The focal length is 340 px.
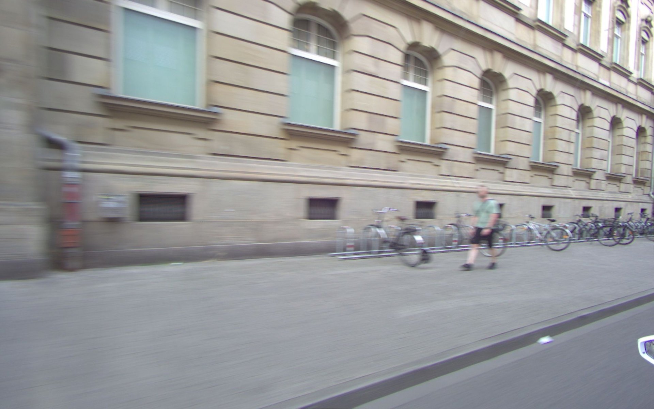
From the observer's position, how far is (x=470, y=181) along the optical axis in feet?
35.4

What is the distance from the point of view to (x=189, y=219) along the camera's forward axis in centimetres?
623

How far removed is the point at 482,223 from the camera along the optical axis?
7.01 metres

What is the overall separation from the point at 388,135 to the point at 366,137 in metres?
0.73

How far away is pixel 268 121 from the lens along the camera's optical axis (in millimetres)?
7329

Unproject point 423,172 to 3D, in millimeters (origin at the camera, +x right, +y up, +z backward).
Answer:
(2741, 969, -9800)

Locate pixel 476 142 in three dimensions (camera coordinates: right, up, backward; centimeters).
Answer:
(520, 219, -1192)

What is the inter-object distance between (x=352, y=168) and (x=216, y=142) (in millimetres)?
3335

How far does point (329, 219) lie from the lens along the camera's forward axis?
7.84 metres

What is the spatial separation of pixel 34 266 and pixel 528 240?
40.7 ft

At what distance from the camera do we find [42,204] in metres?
5.19

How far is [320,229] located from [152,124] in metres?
3.94

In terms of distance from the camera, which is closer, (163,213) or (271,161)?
(163,213)

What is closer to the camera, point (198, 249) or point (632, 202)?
point (198, 249)

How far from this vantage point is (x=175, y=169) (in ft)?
20.2

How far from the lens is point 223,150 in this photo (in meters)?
6.79

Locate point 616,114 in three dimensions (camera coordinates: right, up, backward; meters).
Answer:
(14.44, 4.50, -16.89)

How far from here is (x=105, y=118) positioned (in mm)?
5764

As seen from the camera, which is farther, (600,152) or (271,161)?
(600,152)

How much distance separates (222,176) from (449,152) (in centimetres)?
702

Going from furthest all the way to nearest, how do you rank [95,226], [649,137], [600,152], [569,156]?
[649,137], [600,152], [569,156], [95,226]

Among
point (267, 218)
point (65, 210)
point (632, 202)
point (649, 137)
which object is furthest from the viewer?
point (649, 137)

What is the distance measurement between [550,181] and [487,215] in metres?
9.10
